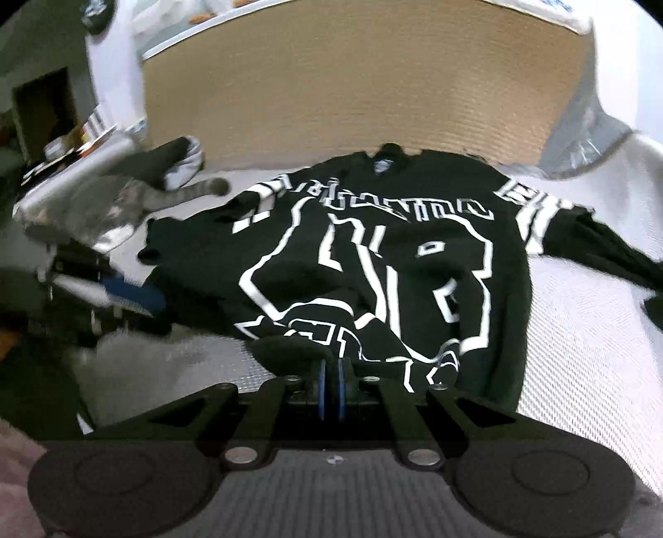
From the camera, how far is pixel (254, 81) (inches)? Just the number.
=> 21.8
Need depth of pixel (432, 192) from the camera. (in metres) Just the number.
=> 0.426
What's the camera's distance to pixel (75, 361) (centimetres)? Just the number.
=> 27.4
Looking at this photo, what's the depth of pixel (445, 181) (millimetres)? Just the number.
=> 443
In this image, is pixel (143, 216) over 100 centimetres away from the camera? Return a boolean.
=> False
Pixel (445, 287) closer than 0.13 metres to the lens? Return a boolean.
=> False
